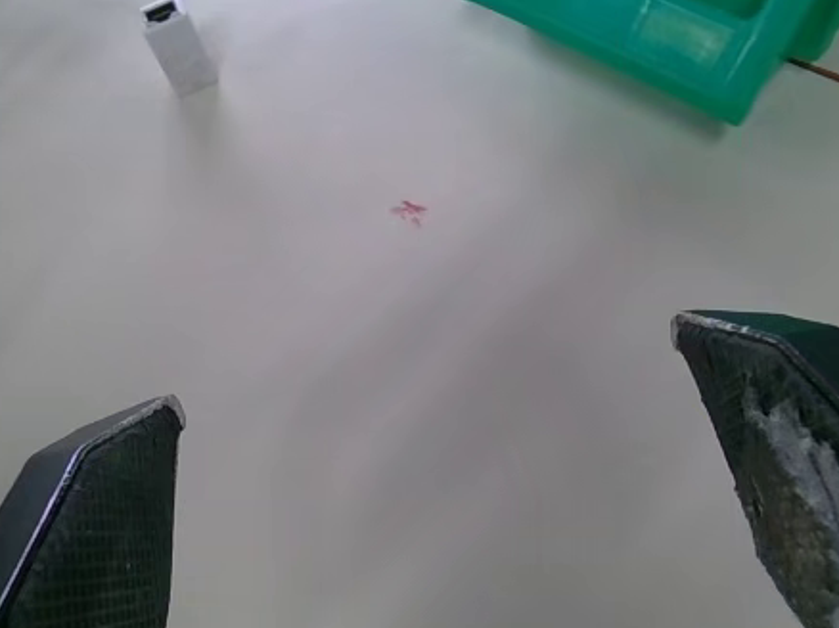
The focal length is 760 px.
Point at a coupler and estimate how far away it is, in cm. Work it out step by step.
Position in the image: (177, 41)
Edges: (155, 58), (199, 36)
Span in the image = √((199 - 155)² + (58 - 36)²) = 49 px
True span ≈ 2.0 cm
Distance from the camera = focal length × true span / span in the image = 760 × 2.0 / 49 = 31.0 cm
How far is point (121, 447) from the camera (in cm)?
8.4
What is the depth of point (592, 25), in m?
0.245
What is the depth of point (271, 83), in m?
0.308
